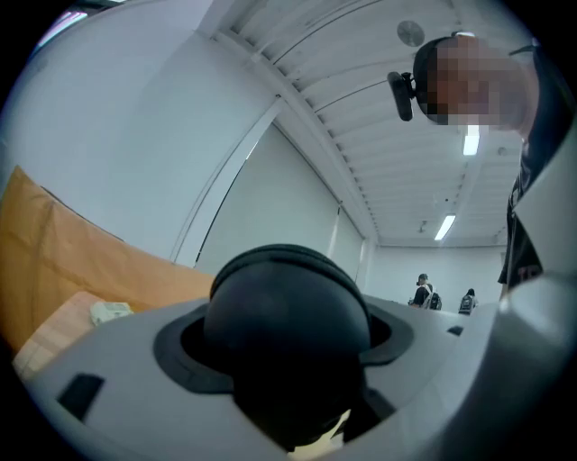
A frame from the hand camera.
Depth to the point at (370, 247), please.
Roughly 341.5 cm from the viewpoint.
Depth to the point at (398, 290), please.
Roughly 277.5 cm from the viewpoint.
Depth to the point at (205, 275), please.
Roughly 59.9 cm from the viewpoint.
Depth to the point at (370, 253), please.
Roughly 331.2 cm from the viewpoint.
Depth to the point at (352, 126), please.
Roughly 137.9 cm from the viewpoint.
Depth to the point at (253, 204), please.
Roughly 106.2 cm from the viewpoint.
